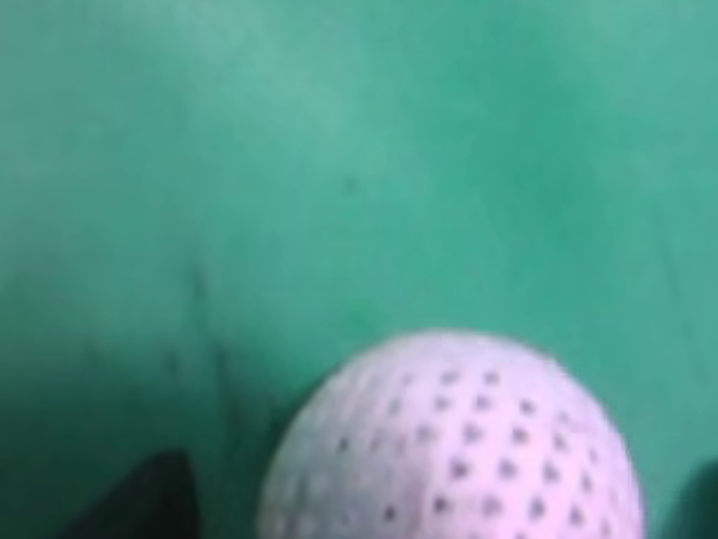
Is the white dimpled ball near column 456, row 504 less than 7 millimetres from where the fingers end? no
